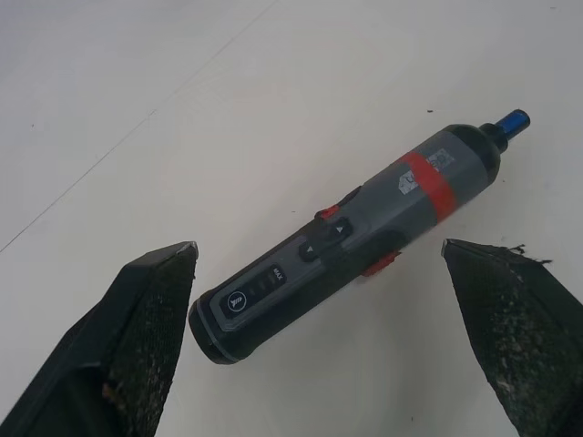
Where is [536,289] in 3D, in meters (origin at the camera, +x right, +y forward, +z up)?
(0.046, 0.066, -0.012)

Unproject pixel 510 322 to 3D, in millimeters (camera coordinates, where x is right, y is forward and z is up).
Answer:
(44, 72, -20)

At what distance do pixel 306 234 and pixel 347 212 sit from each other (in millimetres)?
20

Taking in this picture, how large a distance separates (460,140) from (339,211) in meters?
0.060

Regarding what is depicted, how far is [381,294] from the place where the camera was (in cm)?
16.1

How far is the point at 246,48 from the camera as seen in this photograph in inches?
9.85

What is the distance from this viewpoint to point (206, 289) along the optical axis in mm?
184

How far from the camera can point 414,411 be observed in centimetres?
13.2

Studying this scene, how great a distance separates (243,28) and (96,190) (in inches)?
6.04

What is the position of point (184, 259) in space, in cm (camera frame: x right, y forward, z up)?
(-2.7, 9.2, -0.9)

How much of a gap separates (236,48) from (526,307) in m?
0.246

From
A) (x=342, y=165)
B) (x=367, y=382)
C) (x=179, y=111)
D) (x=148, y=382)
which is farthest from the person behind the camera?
(x=179, y=111)

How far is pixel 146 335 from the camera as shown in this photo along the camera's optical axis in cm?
6.8

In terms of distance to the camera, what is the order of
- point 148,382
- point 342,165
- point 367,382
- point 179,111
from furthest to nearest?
point 179,111 > point 342,165 > point 367,382 > point 148,382

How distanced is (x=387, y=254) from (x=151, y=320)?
4.28 inches

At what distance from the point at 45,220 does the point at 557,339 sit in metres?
0.268

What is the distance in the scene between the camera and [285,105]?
0.724 feet

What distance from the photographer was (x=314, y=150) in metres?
0.202

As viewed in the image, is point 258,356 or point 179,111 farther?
point 179,111

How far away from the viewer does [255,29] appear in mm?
255

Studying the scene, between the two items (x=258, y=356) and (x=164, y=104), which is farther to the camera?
(x=164, y=104)

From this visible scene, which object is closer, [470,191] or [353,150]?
[470,191]

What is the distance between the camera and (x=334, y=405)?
0.145 metres
